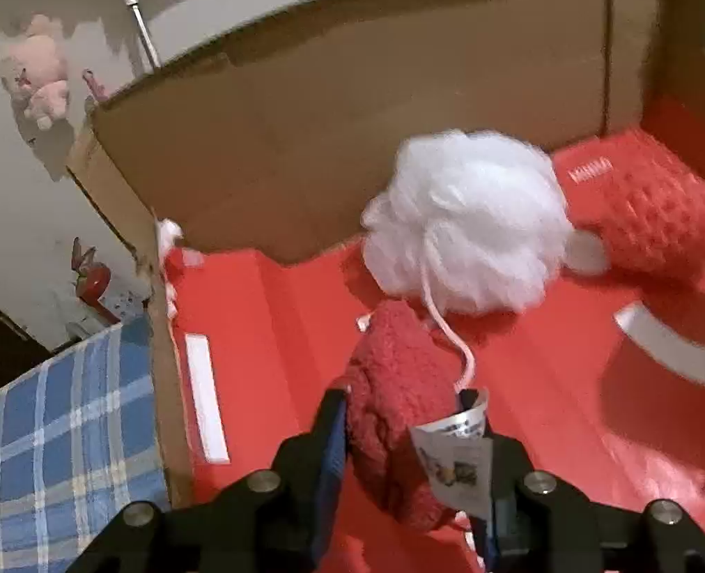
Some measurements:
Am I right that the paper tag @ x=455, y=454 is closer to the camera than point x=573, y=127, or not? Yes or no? Yes.
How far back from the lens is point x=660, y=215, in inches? Approximately 5.9 inches.
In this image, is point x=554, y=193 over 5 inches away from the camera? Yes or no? Yes.
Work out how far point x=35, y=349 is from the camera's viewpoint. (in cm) Approximately 125.9 centimeters.
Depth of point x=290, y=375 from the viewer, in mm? Approximately 186 millimeters.
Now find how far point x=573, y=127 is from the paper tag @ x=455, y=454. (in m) Approximately 0.250 meters.
